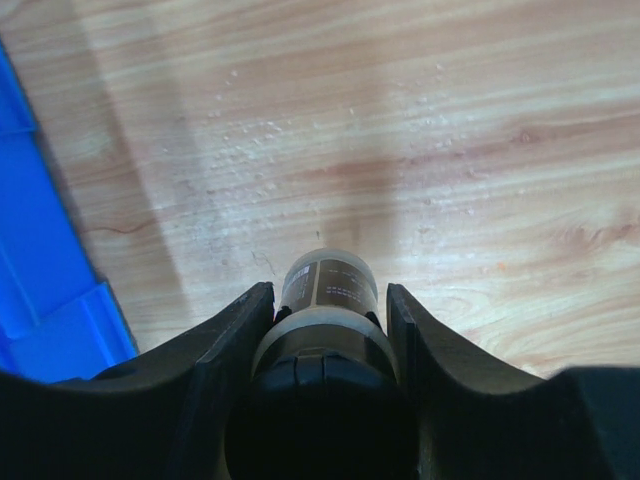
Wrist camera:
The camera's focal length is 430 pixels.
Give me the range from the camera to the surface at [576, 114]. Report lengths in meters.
0.19 meters.
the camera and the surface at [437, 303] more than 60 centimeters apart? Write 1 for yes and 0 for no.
0
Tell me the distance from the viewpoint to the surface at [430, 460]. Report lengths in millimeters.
76 millimeters, roughly.
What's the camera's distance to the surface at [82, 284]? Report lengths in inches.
I'd estimate 9 inches.
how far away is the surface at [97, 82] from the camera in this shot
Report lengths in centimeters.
That's 21 centimeters.
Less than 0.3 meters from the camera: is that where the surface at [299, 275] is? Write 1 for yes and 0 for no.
1
